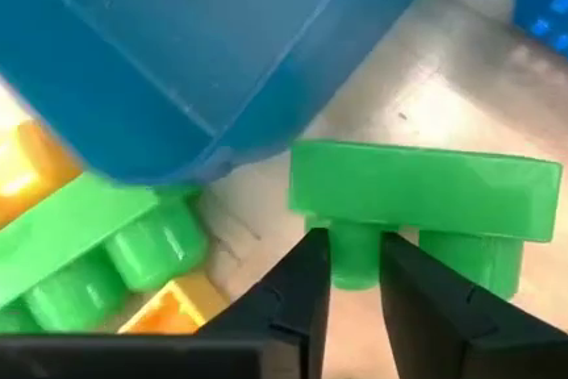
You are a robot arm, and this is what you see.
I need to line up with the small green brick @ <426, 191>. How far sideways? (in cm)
Right 1.5 cm

